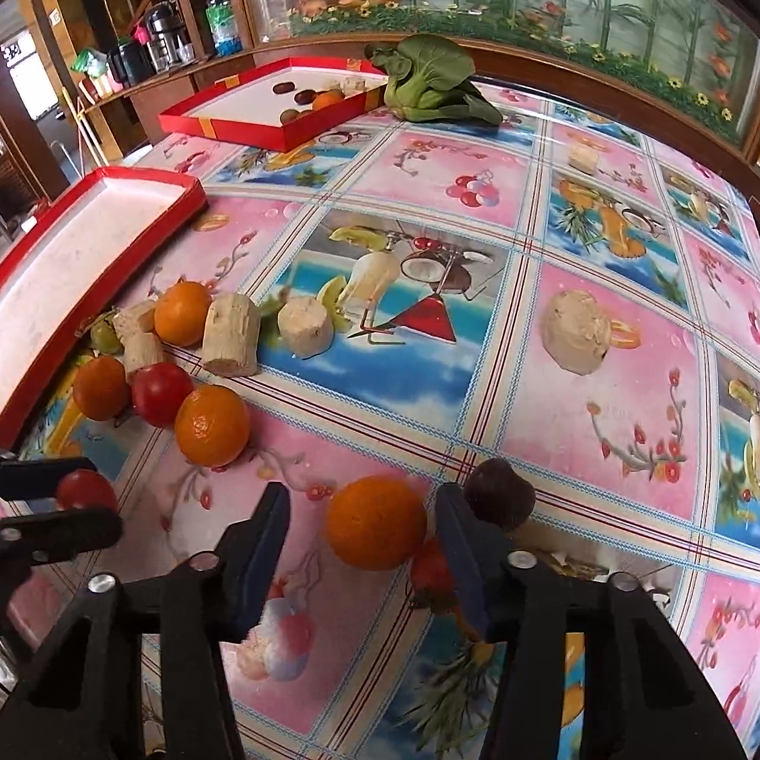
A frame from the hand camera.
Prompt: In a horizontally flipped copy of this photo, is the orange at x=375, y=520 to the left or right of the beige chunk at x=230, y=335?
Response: Left.

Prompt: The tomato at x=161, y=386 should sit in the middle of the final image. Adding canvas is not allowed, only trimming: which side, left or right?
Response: Right.

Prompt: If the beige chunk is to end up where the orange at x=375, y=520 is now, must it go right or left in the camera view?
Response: Right.

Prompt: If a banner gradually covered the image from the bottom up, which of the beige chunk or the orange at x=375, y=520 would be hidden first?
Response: The orange.

